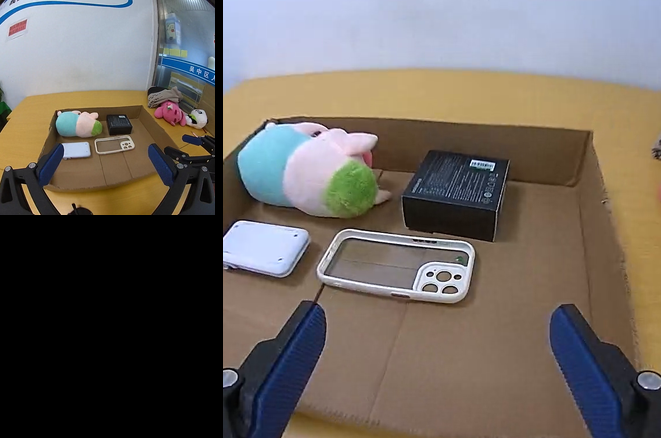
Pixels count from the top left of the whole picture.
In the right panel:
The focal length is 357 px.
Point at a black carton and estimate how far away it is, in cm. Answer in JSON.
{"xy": [458, 189], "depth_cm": 37.1}
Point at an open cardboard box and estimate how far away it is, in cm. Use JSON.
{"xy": [615, 248], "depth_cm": 25.8}
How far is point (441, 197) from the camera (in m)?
0.362
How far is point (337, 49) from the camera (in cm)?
89.0
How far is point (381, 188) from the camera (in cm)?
45.8
